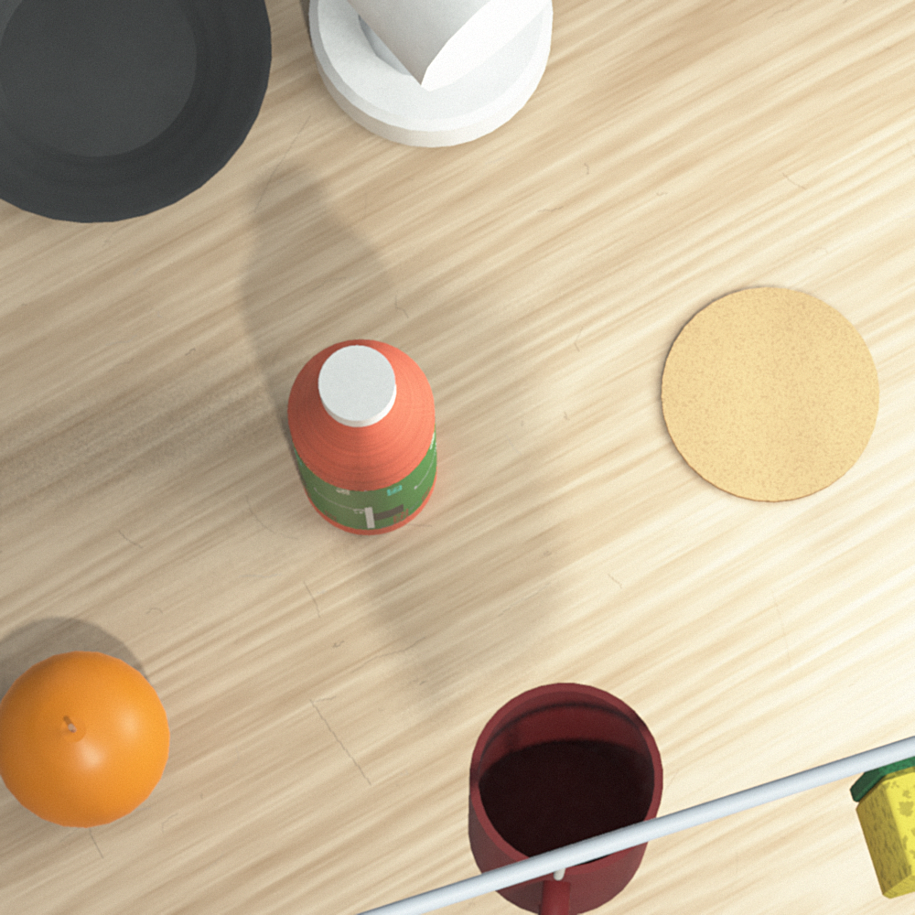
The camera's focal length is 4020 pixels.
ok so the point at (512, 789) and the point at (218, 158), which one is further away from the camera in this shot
point at (218, 158)
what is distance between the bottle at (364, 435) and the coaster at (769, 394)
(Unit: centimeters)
24
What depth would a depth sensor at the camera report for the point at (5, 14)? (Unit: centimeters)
179
